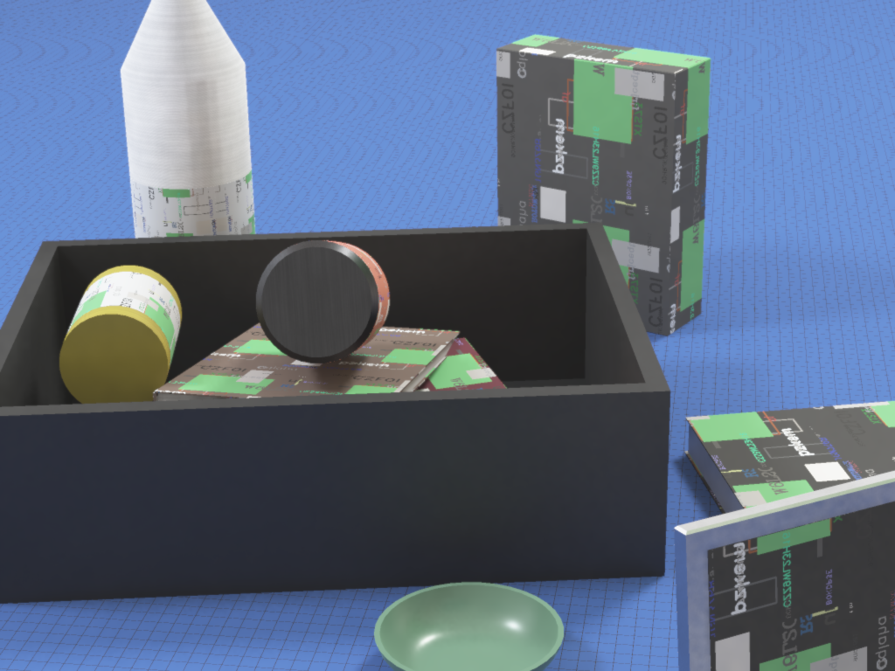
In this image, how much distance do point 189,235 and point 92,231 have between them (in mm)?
413

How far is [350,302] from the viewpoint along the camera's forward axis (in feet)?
3.506

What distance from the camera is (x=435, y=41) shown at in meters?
2.368

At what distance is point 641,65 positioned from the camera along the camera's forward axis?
4.431 feet

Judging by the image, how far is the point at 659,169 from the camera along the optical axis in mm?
1360

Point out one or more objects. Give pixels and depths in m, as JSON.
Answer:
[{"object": "can", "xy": [322, 300], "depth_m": 1.069}, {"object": "bottle", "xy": [121, 337], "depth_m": 1.080}]

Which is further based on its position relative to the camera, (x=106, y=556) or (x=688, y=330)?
(x=688, y=330)

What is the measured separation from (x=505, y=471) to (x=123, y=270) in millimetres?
296

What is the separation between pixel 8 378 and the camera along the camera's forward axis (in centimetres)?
108.1

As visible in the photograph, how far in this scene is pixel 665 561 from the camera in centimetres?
107.8

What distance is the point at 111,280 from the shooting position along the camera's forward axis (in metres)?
1.136

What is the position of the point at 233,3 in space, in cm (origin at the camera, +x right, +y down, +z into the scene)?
(-31.2, -48.6, 262.1)

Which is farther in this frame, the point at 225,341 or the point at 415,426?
the point at 225,341

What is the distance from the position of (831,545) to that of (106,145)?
1.390 metres

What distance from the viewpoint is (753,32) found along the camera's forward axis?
238.1 cm

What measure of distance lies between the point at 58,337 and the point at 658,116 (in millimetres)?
470

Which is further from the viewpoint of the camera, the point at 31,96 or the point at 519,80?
the point at 31,96

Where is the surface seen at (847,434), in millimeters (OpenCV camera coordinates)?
(262, 65, 1175)
